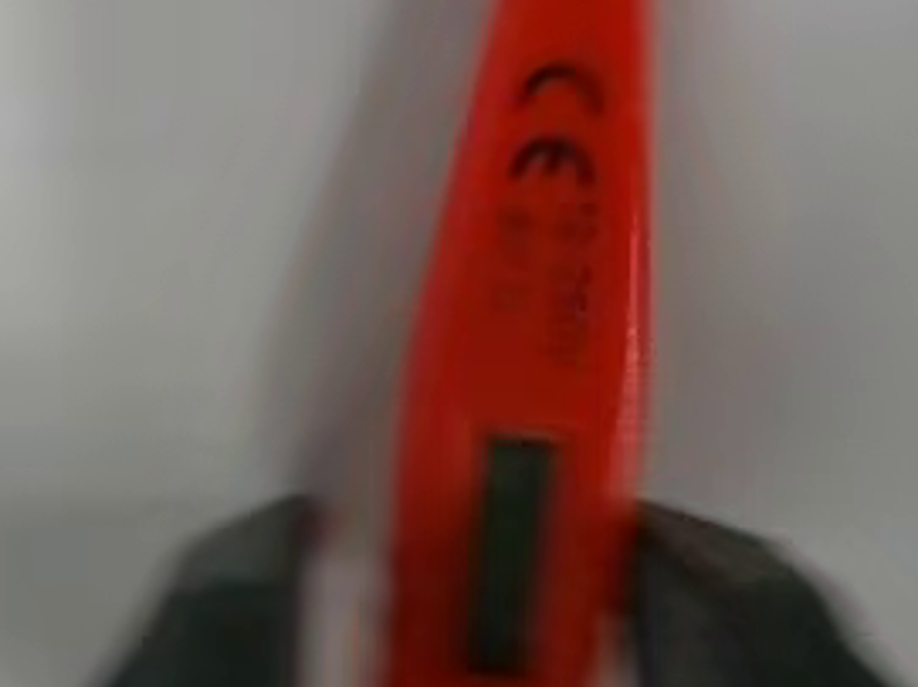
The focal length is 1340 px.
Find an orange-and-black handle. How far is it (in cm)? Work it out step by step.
Position in the image: (530, 340)
Opposite edges: (405, 393), (638, 417)
Span in the image = sqrt((638 - 405)^2 + (417 - 393)^2) = 234 px
Real span ≈ 1.6 cm
Distance from the camera = focal length * real span / span in the image = 1340 * 1.6 / 234 = 9.2 cm
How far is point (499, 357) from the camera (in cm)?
8.9
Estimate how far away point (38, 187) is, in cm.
9.3
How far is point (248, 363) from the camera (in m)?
0.10
